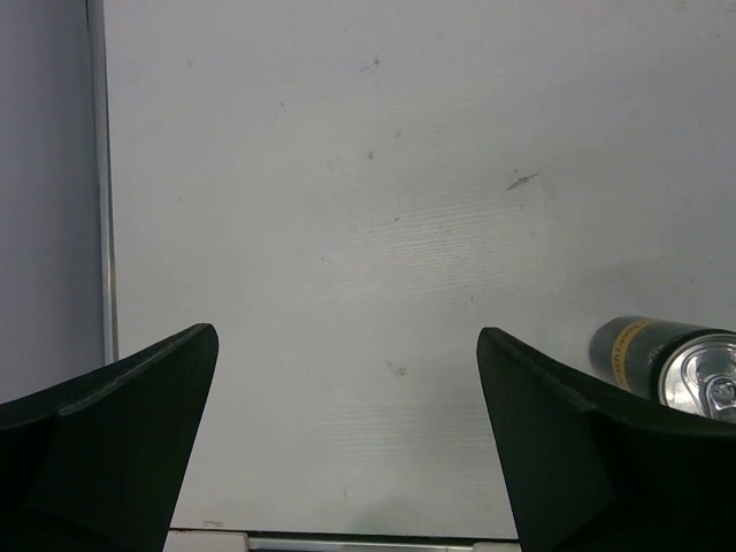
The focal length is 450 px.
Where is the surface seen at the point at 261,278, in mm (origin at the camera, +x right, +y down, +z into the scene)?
(-95, -4, 421)

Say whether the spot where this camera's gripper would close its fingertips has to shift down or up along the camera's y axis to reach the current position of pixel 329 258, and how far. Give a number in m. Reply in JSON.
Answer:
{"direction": "up", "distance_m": 0.039}

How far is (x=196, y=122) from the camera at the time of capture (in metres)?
0.446

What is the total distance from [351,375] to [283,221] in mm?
154

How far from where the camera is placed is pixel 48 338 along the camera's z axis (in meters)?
0.442

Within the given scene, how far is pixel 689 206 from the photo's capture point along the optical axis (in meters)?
0.341

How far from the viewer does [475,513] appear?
1.194 feet

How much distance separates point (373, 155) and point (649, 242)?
235 millimetres

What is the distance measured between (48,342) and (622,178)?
0.544 meters

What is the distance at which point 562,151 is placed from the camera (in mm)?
364

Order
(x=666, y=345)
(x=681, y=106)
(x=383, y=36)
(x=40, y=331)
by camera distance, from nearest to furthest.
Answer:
(x=666, y=345), (x=681, y=106), (x=383, y=36), (x=40, y=331)

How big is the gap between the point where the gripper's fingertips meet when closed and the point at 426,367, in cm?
24.4

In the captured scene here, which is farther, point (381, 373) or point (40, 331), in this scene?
point (40, 331)

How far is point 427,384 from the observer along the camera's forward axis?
37.9cm

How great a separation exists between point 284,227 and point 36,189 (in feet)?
0.864

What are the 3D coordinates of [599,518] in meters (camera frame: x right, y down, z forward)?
(0.039, 0.038, 0.072)

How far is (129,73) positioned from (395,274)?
0.356 meters

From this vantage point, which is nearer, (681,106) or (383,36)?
(681,106)

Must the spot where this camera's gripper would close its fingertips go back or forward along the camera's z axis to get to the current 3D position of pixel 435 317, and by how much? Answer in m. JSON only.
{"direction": "forward", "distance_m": 0.232}

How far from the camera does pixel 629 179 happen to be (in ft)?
1.154

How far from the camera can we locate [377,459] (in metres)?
0.385

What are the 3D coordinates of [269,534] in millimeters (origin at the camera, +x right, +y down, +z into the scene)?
(-85, 229, 406)

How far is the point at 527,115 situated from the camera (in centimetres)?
37.3

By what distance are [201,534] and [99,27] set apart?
0.539 meters

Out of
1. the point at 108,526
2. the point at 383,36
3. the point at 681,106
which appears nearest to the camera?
the point at 108,526

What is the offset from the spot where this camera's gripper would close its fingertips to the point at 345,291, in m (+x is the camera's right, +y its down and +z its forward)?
(-0.010, -0.009, 0.252)

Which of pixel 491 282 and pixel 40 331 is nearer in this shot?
pixel 491 282
